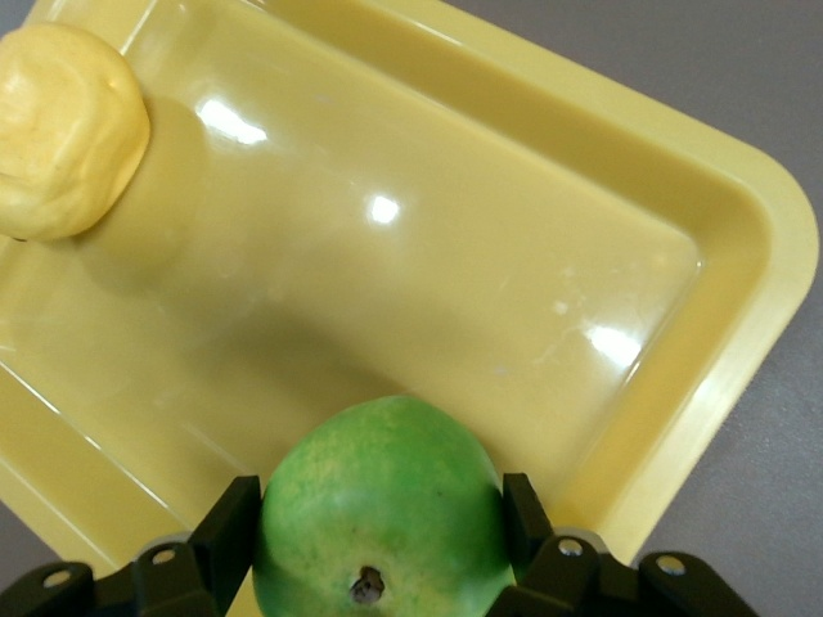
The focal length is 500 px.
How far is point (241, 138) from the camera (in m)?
0.224
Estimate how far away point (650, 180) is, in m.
0.175
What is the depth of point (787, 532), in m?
0.173
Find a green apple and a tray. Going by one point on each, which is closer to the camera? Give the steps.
Green apple: at (381, 517), depth ≈ 11.6 cm
Tray: at (387, 198), depth ≈ 20.8 cm
Depths: 11.6 < 20.8
Closer to the camera: green apple
